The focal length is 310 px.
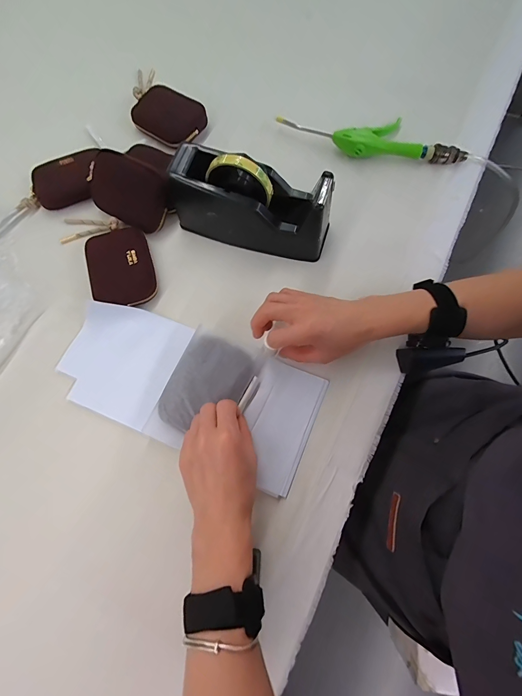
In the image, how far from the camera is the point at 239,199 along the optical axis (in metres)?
0.365

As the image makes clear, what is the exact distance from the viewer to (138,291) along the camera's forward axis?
403mm

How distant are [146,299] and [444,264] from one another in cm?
39.7

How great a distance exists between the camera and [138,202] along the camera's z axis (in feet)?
1.395

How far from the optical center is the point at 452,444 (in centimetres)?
40.5

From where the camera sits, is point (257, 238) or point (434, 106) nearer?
point (257, 238)

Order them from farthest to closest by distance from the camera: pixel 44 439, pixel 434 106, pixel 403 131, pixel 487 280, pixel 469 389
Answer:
pixel 403 131 → pixel 434 106 → pixel 469 389 → pixel 44 439 → pixel 487 280

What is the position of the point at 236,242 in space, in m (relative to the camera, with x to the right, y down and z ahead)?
(-0.034, -0.147, 0.430)

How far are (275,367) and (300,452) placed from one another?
0.341ft

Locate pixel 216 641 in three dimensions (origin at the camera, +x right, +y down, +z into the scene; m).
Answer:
(-0.032, 0.213, 0.226)

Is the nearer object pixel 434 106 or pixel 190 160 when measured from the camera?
pixel 190 160

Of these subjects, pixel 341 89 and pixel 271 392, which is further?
pixel 341 89

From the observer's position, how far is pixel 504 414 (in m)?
0.405

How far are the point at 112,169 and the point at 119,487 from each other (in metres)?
0.411

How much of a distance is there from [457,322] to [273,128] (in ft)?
1.264

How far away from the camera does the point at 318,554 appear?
329 millimetres

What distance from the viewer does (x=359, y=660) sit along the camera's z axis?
36.14 inches

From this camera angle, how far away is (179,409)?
34.5cm

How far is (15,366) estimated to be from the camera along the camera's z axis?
391 mm

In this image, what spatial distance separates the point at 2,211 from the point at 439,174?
646 mm

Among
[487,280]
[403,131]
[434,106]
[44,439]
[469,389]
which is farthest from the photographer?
[403,131]

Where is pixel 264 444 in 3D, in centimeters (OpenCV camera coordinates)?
(0.4, 11.4, 36.4)

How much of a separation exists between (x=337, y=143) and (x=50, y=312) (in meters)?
0.464
